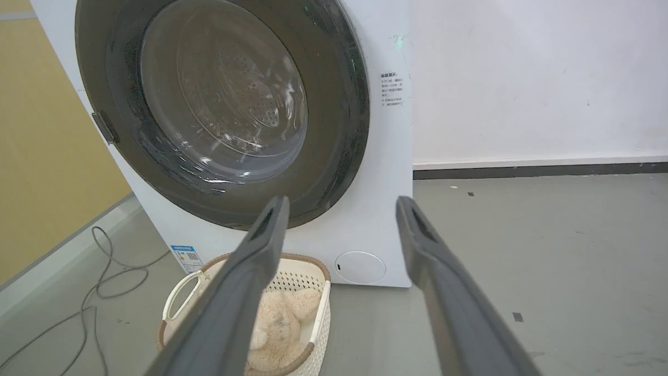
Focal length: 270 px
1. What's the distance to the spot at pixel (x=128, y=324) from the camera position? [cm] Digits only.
69.0
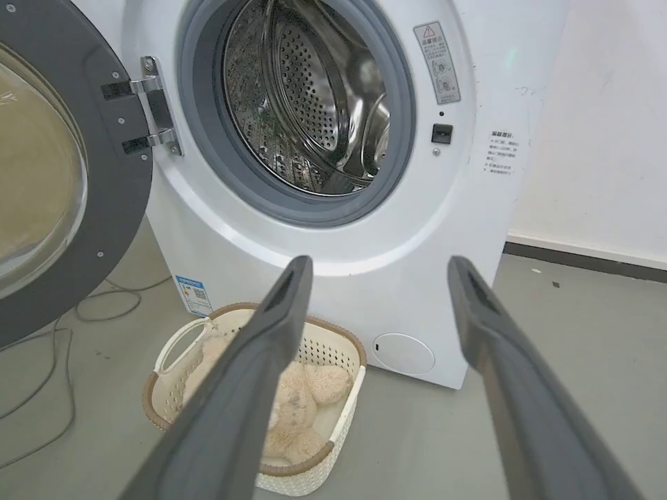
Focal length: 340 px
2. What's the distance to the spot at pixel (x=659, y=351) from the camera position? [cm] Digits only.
65.7
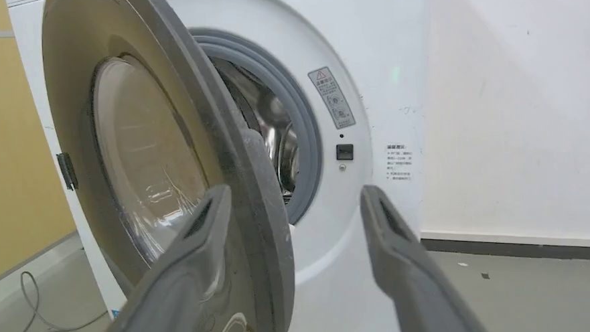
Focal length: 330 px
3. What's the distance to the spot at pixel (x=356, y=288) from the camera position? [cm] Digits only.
49.4
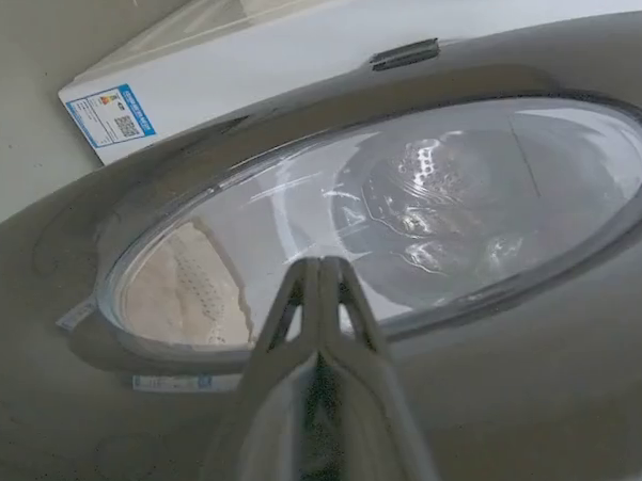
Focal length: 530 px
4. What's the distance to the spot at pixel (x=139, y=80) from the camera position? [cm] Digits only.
65.7
